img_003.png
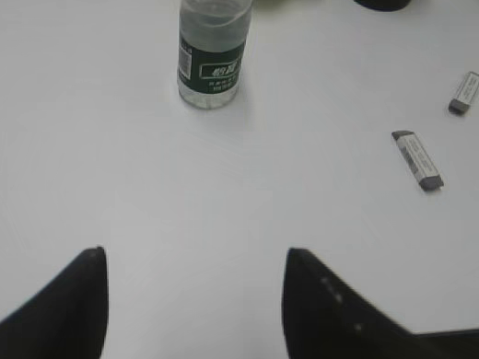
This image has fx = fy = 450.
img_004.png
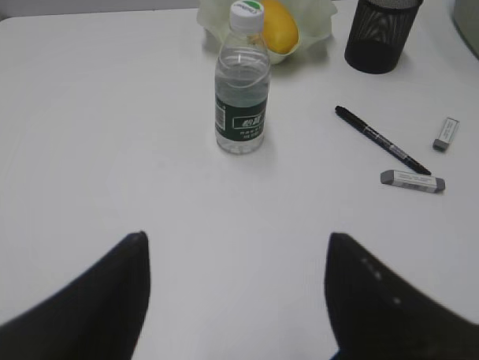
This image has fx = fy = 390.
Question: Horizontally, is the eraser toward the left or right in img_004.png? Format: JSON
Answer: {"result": "right"}

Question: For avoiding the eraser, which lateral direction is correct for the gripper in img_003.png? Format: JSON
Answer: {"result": "left"}

